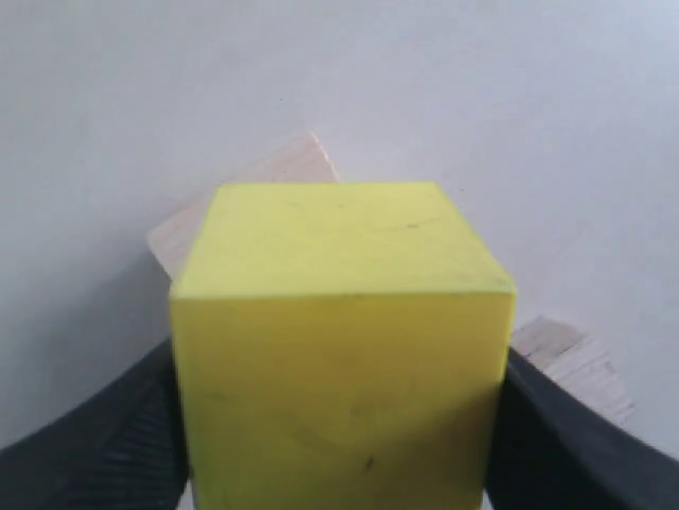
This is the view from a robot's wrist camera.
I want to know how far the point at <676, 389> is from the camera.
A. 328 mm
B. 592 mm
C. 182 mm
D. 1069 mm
A.
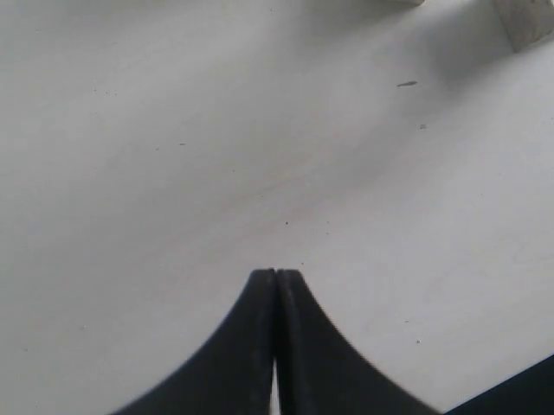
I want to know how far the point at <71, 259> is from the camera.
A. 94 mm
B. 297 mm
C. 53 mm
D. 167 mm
B.
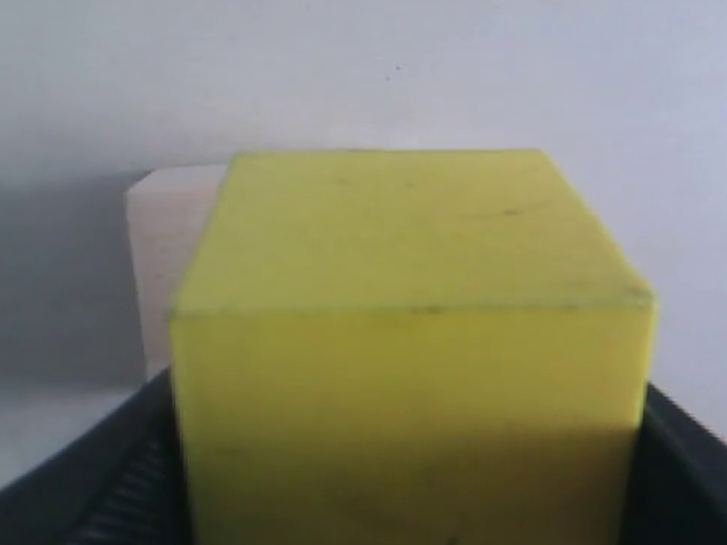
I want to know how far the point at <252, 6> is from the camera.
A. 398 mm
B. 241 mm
B.
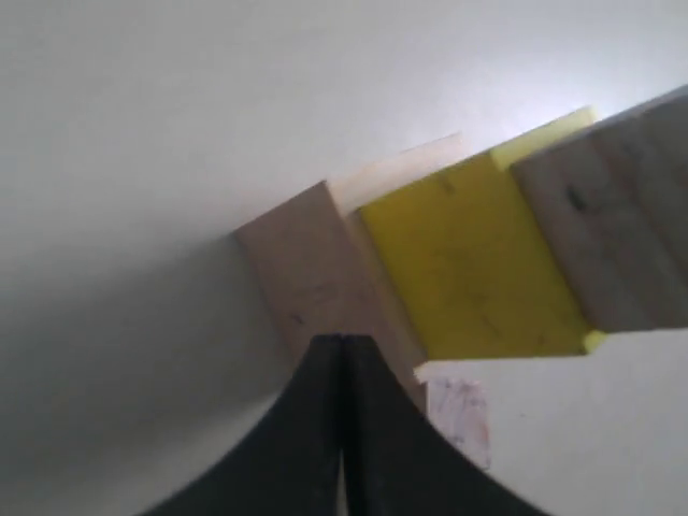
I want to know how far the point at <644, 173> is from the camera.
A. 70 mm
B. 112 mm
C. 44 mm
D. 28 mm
B.
